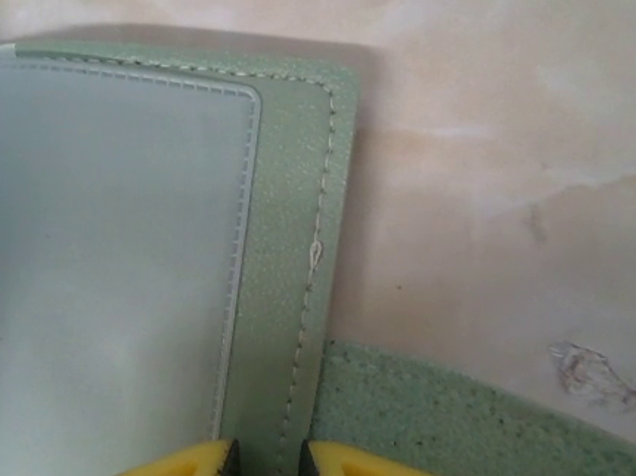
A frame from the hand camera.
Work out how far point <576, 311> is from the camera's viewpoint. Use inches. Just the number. 3.4
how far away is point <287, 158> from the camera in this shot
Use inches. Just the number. 3.6
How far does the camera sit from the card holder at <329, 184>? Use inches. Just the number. 3.5
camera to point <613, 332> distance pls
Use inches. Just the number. 3.4
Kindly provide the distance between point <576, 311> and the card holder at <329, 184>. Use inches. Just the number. 1.6
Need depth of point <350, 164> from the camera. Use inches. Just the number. 3.7
